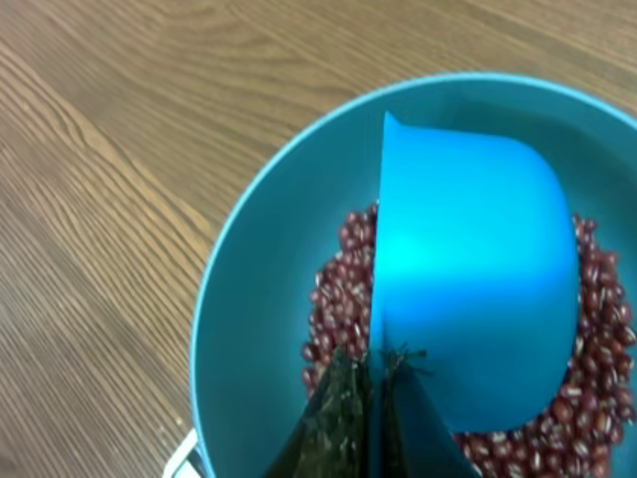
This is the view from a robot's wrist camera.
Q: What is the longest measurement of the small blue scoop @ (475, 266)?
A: 6.9 cm
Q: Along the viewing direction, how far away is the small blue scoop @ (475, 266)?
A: 9.9 cm
